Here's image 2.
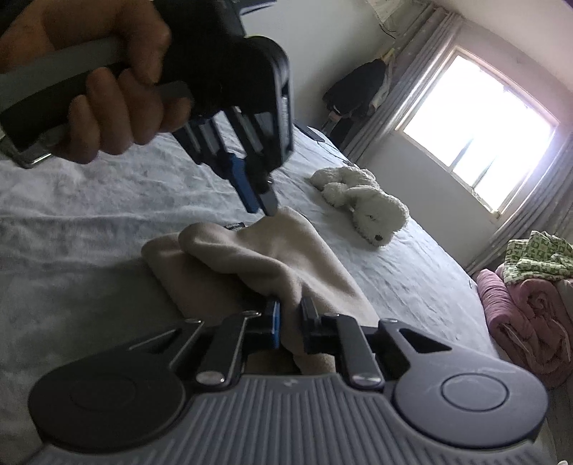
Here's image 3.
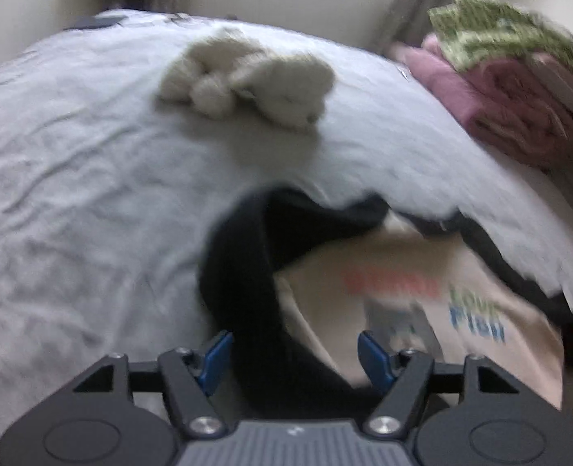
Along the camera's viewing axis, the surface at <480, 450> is 0.04 m out.
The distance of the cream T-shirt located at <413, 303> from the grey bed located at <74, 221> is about 0.33 m.
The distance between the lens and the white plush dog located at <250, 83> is 0.39 m.
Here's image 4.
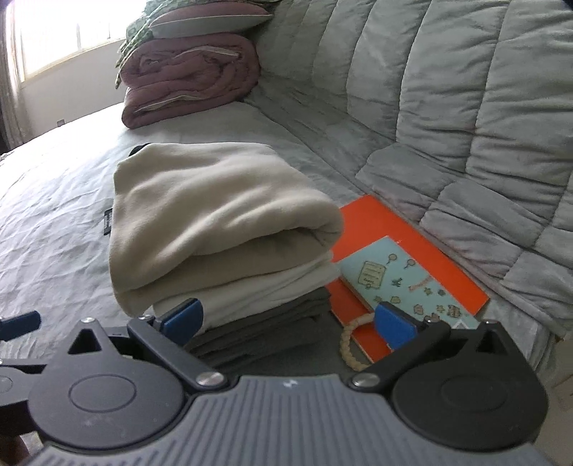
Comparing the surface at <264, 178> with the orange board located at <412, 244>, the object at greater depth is the orange board located at <412, 244>.
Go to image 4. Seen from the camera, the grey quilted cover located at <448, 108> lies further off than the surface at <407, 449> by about 0.25 m.
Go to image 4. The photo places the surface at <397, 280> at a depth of 0.28 m.
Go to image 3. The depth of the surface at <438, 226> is 0.33 m.
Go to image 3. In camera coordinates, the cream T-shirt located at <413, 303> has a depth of 0.26 m.
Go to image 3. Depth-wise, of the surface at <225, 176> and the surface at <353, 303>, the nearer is the surface at <353, 303>.
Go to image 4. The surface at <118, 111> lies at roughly 1.02 m from the camera.
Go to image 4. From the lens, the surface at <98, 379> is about 0.05 m away.
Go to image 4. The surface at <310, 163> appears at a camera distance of 0.48 m.
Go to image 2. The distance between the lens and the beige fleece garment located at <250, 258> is 0.16 m.
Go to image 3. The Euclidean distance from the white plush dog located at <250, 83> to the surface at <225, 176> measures 0.16 m.
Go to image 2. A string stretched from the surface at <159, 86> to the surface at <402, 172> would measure 2.63 m.
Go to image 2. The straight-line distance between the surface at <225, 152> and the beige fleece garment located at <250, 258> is 0.10 m.
